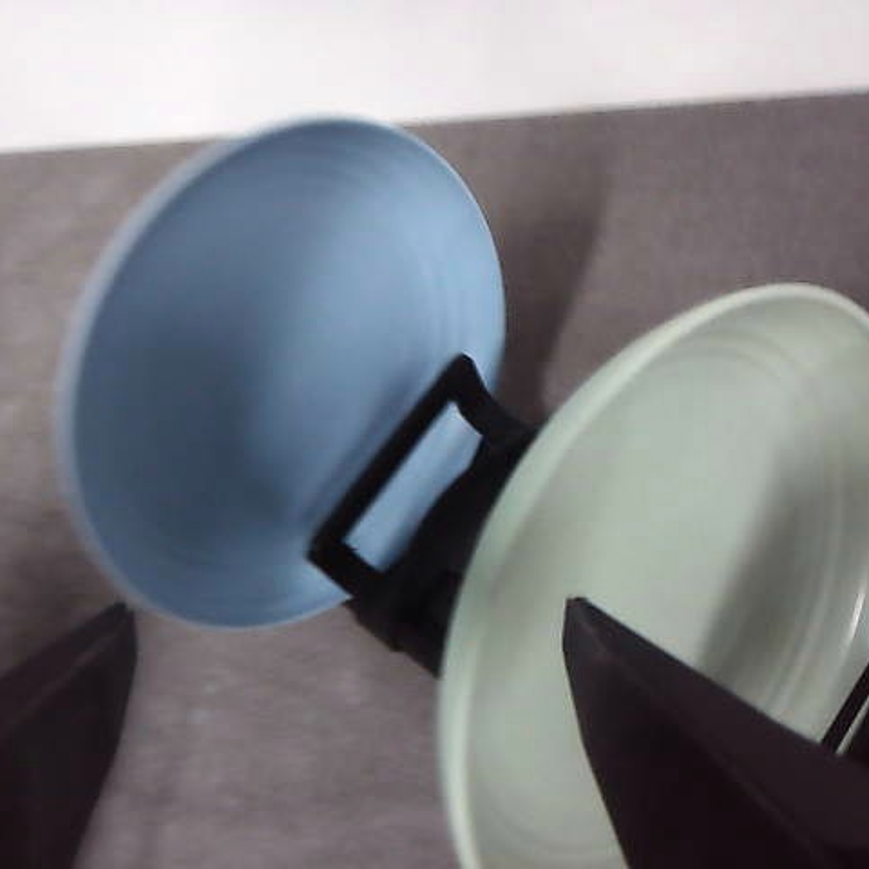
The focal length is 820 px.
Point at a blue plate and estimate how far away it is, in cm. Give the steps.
Pixel: (272, 308)
Opposite edges: (116, 584), (418, 141)
Size in the image = √((418 − 116)² + (584 − 141)²) = 536 px
Actual size ≈ 19.3 cm
Distance from the camera = focal length × actual size ÷ size in the image = 820 × 19.3 ÷ 536 = 29.5 cm
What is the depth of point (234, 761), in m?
0.371
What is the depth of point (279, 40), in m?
0.495
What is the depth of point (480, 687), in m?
0.198
